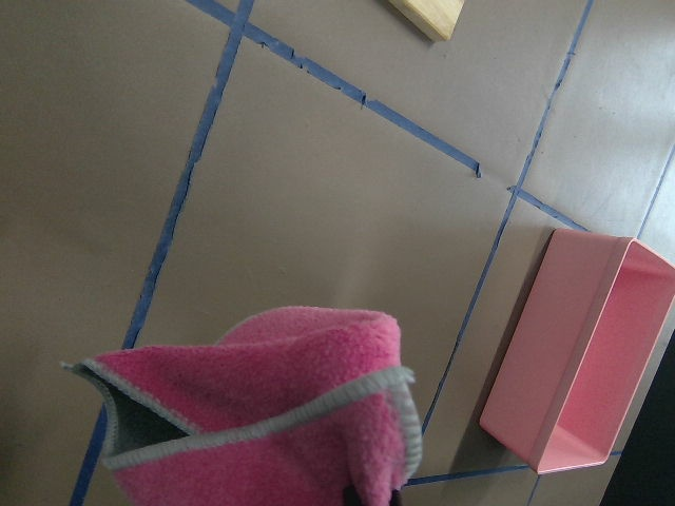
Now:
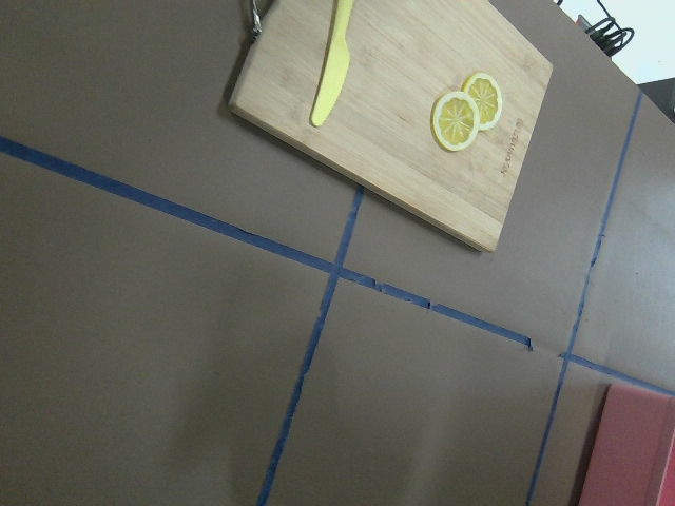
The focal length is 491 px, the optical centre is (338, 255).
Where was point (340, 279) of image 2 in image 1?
[244, 39]
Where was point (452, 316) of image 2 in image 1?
[392, 120]
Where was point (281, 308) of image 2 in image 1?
[157, 63]
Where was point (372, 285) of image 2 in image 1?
[290, 57]
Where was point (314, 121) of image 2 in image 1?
out of view
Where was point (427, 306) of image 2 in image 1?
[361, 100]
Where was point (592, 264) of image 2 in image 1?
[556, 86]
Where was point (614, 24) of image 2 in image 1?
out of view
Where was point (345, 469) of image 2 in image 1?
[251, 289]
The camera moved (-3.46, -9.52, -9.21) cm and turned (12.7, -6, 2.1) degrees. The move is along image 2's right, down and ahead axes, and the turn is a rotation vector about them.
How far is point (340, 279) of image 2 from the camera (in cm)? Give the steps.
Match in image 1: (244, 39)
Lens distortion: small
Without the rotation = (244, 39) rotated by (-12.7, 6, -2.1) degrees = (296, 164)
Disparity in y = 164 - 279 = -115 px
Pixels from centre = 164 - 255 = -91 px
Depth = (focal length · move down - pixels from centre · move ahead) / disparity = (491 · (-9.52) - (-91) · (-9.21)) / (-115) = (-4674.32 - 838.11) / (-115) = -5512.43 / (-115) = 47.9 cm
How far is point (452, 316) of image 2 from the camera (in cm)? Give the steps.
Match in image 1: (392, 120)
Lens distortion: small
Without the rotation = (392, 120) rotated by (-12.7, 6, -2.1) degrees = (439, 228)
Disparity in y = 228 - 316 = -88 px
Pixels from centre = 228 - 255 = -27 px
Depth = (focal length · move down - pixels from centre · move ahead) / disparity = (491 · (-9.52) - (-27) · (-9.21)) / (-88) = (-4674.32 - 248.67) / (-88) = -4922.99 / (-88) = 55.9 cm
